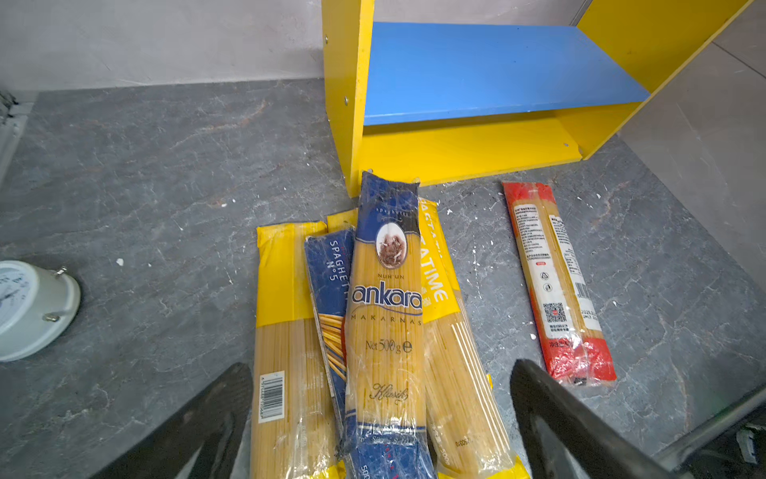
Q: how far from the Ankara bag at (385,315) are the gripper tips right now
A: ~174 millimeters
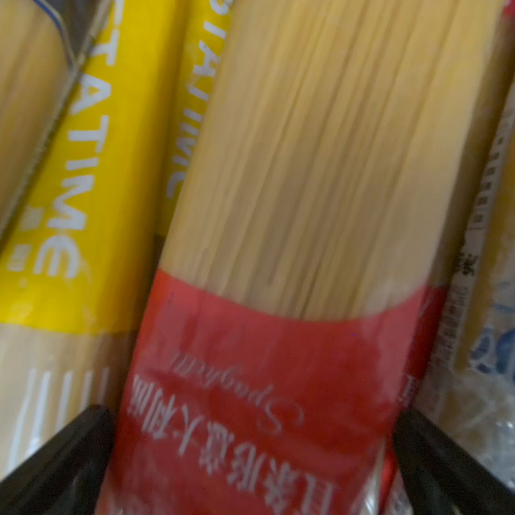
Q: how far from the red-ended bag at (306,171) are the gripper tips right now
A: ~74 millimeters
